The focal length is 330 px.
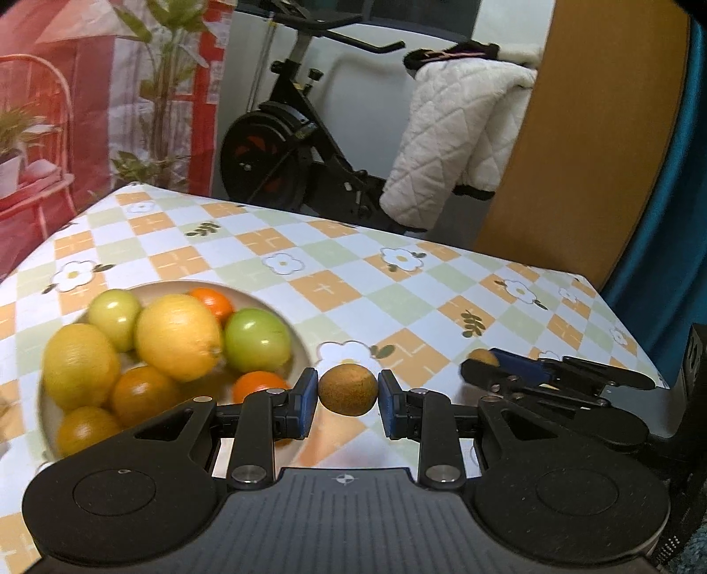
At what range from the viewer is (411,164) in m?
0.759

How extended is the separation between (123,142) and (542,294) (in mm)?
1009

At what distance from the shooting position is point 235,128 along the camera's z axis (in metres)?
1.167

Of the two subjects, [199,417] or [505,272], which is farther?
[505,272]

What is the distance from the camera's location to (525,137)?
0.518 metres

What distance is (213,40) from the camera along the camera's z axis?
0.701m

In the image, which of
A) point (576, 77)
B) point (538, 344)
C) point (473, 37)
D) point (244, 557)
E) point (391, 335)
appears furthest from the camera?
point (473, 37)

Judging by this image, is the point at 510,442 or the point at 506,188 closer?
the point at 510,442

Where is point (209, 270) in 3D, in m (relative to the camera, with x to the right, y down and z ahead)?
(-0.139, -0.029, 0.318)

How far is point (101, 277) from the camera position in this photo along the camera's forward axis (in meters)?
0.269

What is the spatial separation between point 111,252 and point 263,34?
1444 mm

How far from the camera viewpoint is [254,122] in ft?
3.632

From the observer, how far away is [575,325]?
15.27 inches

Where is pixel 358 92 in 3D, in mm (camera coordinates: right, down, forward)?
(53, -853, 1166)

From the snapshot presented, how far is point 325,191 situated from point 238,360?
104.5cm

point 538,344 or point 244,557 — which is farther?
point 538,344

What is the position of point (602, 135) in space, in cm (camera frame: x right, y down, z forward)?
(49.2, -31.3, 42.7)

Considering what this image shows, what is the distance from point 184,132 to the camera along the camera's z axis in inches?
32.38

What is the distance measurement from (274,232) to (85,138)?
2.135ft

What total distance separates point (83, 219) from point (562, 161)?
818mm

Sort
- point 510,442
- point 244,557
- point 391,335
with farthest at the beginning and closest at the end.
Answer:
point 391,335 → point 510,442 → point 244,557

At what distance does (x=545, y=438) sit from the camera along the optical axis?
2.82 inches

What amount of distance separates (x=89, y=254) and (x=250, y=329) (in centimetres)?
25.6
